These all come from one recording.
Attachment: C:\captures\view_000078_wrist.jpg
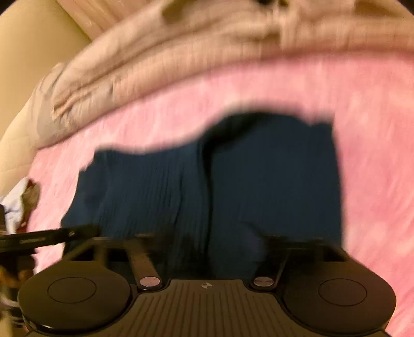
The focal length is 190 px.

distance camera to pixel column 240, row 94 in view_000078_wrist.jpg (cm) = 30.5
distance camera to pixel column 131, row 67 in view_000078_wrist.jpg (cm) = 37.9
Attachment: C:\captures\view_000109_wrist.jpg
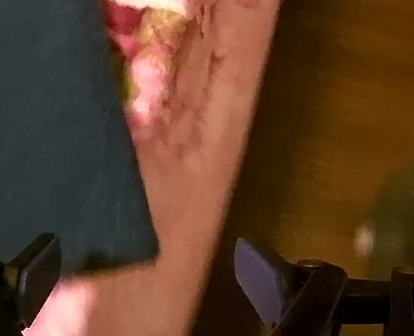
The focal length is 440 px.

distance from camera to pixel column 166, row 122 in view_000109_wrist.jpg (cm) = 26.4
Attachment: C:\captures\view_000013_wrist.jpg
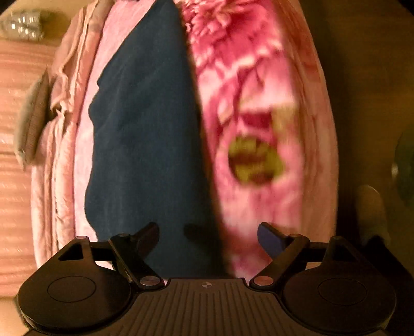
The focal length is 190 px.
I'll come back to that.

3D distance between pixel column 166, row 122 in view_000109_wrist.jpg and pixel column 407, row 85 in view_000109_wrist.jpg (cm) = 64.5
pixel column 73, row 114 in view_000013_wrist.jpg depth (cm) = 59.5
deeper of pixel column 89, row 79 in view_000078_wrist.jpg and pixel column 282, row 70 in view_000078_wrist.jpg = pixel column 89, row 79 in view_000078_wrist.jpg
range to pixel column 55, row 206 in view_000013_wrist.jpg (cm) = 57.9
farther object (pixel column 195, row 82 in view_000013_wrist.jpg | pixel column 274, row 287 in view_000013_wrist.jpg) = pixel column 195, row 82 in view_000013_wrist.jpg
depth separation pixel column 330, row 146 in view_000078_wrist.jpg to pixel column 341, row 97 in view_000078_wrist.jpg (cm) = 3.0
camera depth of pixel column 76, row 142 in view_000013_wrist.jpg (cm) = 61.5
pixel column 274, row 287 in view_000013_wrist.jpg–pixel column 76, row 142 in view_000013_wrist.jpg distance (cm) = 78.5
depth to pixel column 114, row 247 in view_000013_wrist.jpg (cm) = 7.8
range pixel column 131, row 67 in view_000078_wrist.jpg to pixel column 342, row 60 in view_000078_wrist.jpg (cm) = 46.4
